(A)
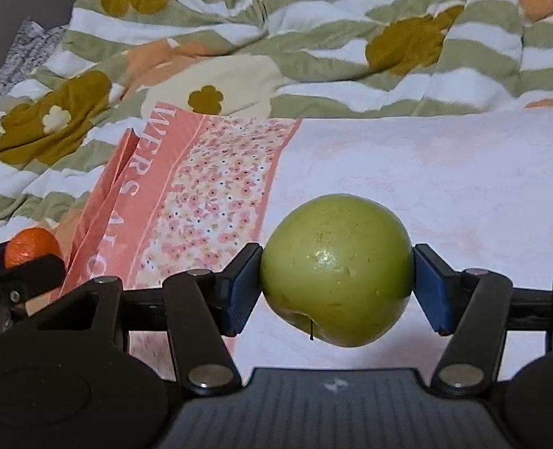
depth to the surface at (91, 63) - 97.8 cm
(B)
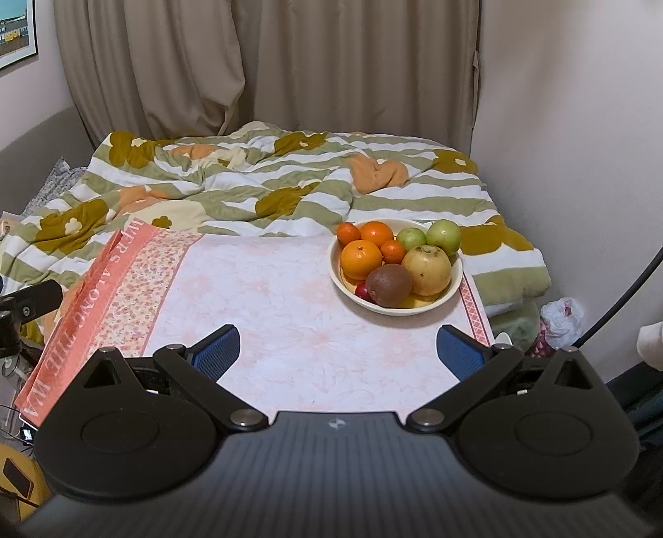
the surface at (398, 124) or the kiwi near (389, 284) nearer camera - The kiwi near (389, 284)
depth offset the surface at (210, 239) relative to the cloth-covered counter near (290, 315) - 13.3 cm
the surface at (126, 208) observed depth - 88.8 cm
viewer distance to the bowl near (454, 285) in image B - 40.3 cm
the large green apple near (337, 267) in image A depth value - 11.8 cm
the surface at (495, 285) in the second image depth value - 60.4 cm
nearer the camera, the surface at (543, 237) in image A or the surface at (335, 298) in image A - The surface at (335, 298) in image A
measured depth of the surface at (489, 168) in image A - 30.1 cm
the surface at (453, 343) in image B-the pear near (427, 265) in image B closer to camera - The surface at (453, 343) in image B
